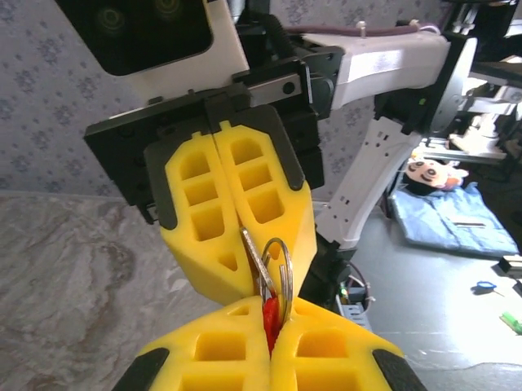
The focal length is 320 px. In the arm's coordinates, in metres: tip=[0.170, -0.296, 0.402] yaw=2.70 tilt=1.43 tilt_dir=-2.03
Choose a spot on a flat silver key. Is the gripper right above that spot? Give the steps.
Flat silver key: pixel (254, 254)
Where the gripper would land: (269, 316)
Gap right in the picture ≈ -0.006 m
Gap up in the picture ≈ 0.012 m
Picture right, in the arm's axes = (cos(yaw), sin(yaw)) = (cos(2.70), sin(2.70)) = (-0.904, 0.427)
Picture up, in the arm's axes = (-sin(yaw), cos(yaw)) = (-0.427, -0.904)
Move = gap right × picture right + gap up × picture up = -0.006 × (-0.904, 0.427) + 0.012 × (-0.427, -0.904) = (0.000, -0.013) m
Goal = tip + move = (0.170, -0.296) + (0.000, -0.013) = (0.170, -0.309) m
Length of the move = √(0.000² + (-0.013)²) = 0.013 m
Lined up (within 0.02 m)? 0.013 < 0.02, so yes
